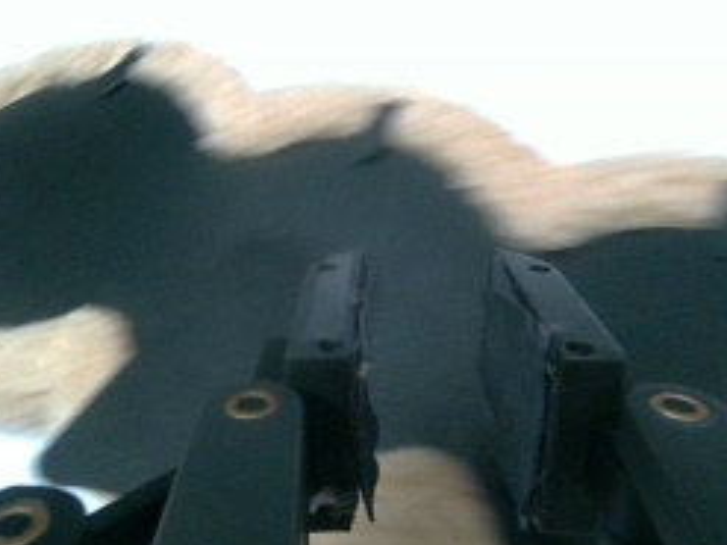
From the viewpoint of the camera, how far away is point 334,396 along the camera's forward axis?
75 mm

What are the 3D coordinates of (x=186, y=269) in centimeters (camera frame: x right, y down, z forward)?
(-5.0, -0.1, 18.3)

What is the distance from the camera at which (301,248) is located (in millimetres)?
180

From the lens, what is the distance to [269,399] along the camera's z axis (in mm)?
71

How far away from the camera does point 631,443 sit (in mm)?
66

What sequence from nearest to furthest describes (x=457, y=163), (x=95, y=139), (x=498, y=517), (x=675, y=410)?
1. (x=675, y=410)
2. (x=498, y=517)
3. (x=457, y=163)
4. (x=95, y=139)

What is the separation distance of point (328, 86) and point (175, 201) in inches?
2.56

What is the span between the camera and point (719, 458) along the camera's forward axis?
6.1 cm

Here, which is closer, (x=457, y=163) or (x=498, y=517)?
(x=498, y=517)

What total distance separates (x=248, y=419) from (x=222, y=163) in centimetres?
15.1

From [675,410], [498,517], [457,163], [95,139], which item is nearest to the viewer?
[675,410]

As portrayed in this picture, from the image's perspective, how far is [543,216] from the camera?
17.6 centimetres

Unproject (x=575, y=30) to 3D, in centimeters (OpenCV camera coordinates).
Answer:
(7.2, -8.2, 21.7)

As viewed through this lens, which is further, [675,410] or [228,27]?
[228,27]

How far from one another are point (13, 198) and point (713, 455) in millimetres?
216

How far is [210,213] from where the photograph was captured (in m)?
0.19

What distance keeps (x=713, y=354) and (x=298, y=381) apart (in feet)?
0.35

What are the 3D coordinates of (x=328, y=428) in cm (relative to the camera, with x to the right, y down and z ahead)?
(-0.4, 1.9, 7.7)

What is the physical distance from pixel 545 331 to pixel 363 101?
0.486 ft

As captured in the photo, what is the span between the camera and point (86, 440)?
0.16 m

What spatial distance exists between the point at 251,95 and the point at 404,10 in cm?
6.7

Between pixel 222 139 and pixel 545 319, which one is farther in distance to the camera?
pixel 222 139

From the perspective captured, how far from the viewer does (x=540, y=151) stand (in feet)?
0.63
